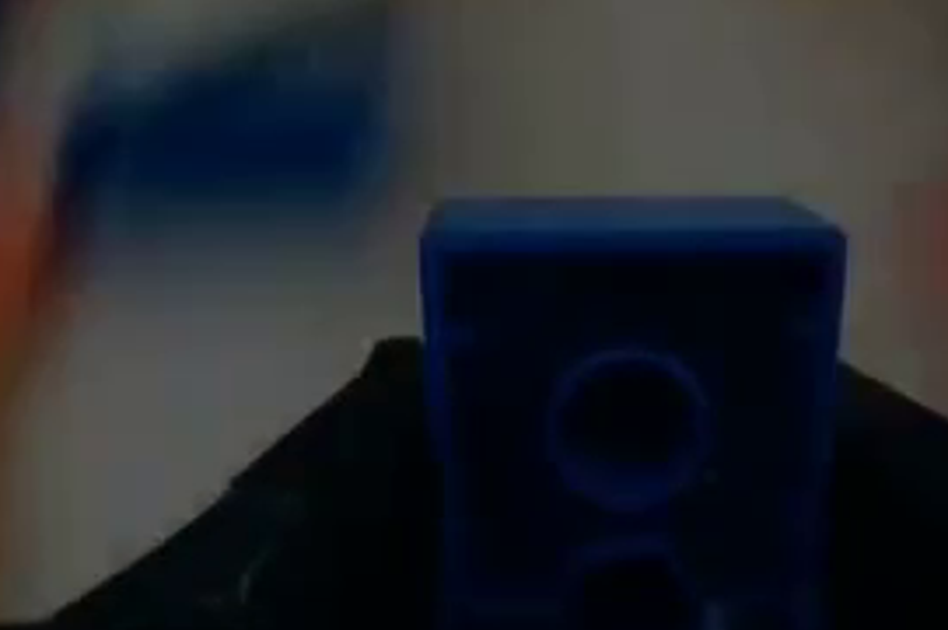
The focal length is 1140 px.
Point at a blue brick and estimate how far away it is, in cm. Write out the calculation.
Position in the image: (627, 316)
Edges: (446, 512), (823, 512)
Size in the image = 823 − 446 = 377 px
True size ≈ 2.9 cm
Depth = focal length × true size ÷ size in the image = 1140 × 2.9 ÷ 377 = 8.8 cm
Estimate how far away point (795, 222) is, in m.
0.084
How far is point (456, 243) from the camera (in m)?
0.084
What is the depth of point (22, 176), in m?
0.242
